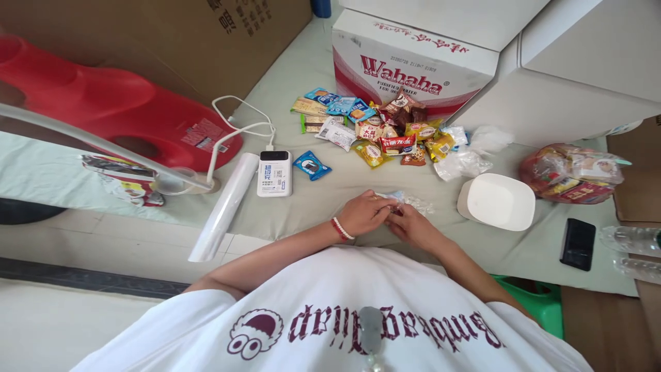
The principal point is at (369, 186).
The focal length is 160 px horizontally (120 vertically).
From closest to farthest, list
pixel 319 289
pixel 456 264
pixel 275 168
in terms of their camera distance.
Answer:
pixel 319 289
pixel 456 264
pixel 275 168

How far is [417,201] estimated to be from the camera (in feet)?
1.359

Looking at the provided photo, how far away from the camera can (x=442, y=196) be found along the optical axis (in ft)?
1.467

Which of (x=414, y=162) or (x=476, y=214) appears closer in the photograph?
(x=476, y=214)

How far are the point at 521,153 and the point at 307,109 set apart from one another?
670 mm

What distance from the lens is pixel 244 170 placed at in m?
0.373

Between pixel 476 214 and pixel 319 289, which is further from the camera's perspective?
pixel 476 214

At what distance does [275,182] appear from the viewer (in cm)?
37.4

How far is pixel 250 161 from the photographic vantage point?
1.239ft

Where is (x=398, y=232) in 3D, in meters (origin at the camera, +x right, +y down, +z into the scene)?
(0.063, 0.130, 0.350)

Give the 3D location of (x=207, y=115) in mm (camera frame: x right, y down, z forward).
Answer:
(-306, -176, 309)

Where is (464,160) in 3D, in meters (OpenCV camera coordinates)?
(0.275, -0.100, 0.467)

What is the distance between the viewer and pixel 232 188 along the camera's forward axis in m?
0.361

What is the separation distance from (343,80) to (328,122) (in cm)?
14.6

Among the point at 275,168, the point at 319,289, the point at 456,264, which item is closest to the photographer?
the point at 319,289

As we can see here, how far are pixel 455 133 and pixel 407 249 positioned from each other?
17.49 inches

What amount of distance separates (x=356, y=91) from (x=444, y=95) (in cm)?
22.5

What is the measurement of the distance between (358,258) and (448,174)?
34.4 centimetres

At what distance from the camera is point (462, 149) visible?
484 millimetres

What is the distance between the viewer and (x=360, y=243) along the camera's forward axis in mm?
389

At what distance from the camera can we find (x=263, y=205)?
1.249 ft

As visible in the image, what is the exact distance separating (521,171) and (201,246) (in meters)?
0.825

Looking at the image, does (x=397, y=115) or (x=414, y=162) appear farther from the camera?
(x=414, y=162)
